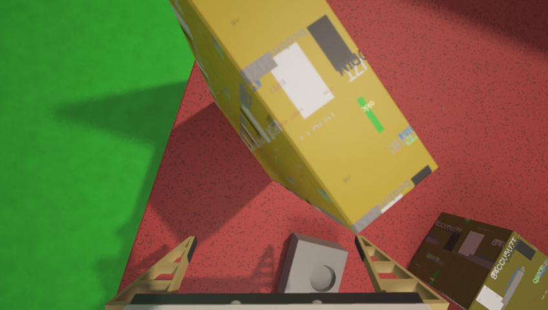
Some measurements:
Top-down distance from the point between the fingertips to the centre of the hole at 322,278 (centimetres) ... 8.4 cm
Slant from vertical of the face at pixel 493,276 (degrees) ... 89°
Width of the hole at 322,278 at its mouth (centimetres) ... 2.6 cm
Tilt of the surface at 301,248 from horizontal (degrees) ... 0°
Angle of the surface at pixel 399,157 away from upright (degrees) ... 90°
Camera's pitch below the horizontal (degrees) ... 82°
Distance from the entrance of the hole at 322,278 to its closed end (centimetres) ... 0.6 cm
